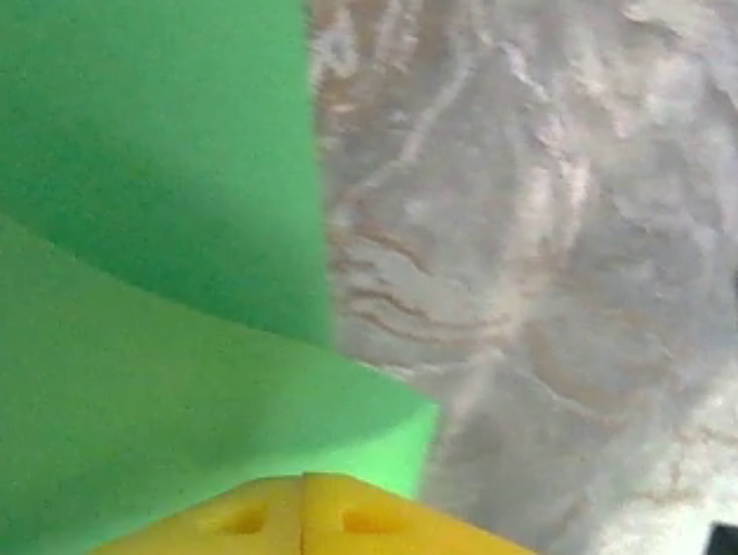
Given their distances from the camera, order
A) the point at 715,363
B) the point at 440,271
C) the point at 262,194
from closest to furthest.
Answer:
the point at 262,194 → the point at 440,271 → the point at 715,363

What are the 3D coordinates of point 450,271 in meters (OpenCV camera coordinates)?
(0.013, -0.001, 0.151)

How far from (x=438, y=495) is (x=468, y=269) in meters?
0.040

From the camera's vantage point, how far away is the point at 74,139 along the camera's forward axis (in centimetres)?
9.0

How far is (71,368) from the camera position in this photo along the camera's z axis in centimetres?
8.7

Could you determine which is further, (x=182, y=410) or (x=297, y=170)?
(x=297, y=170)

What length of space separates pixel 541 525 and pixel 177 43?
0.132m

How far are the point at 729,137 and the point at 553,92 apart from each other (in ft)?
0.246

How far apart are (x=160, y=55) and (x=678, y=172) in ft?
0.447

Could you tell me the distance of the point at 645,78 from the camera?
0.182m

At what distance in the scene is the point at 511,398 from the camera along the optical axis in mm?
173

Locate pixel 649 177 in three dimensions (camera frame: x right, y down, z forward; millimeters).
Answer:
(57, -21, 192)

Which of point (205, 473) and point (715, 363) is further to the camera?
point (715, 363)

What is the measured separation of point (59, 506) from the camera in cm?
8.7

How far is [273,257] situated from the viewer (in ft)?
0.383

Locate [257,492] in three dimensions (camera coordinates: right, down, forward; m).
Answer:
(-0.010, 0.020, 0.087)

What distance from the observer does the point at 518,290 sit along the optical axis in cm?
16.6

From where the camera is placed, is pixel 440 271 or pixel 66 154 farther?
pixel 440 271

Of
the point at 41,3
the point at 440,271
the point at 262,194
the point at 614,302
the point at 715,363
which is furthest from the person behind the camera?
the point at 715,363

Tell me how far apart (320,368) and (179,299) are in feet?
0.065

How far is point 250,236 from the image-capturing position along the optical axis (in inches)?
4.41

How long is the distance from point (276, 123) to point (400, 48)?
26 millimetres

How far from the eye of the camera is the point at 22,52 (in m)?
0.084
